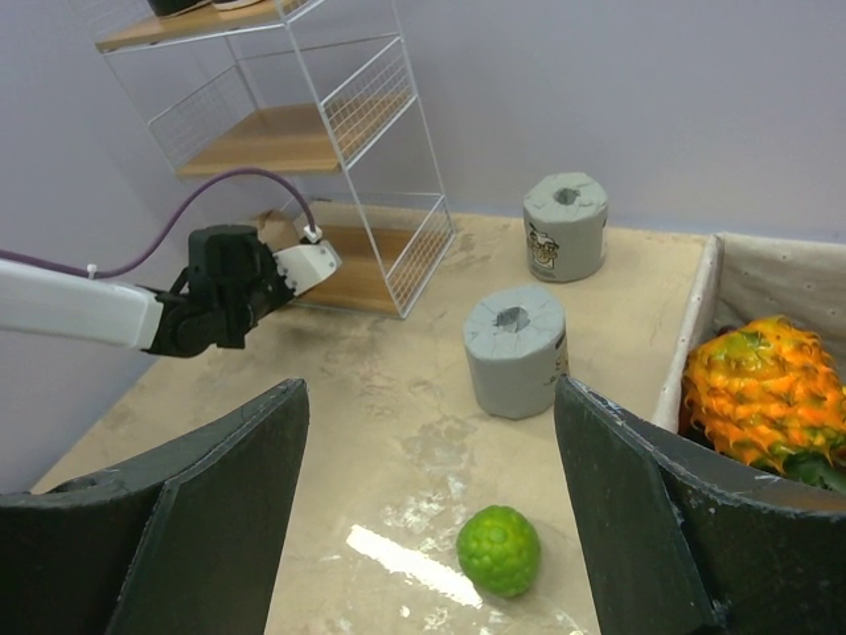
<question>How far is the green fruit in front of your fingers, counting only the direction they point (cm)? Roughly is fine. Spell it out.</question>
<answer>five centimetres</answer>
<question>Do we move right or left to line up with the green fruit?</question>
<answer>right</answer>
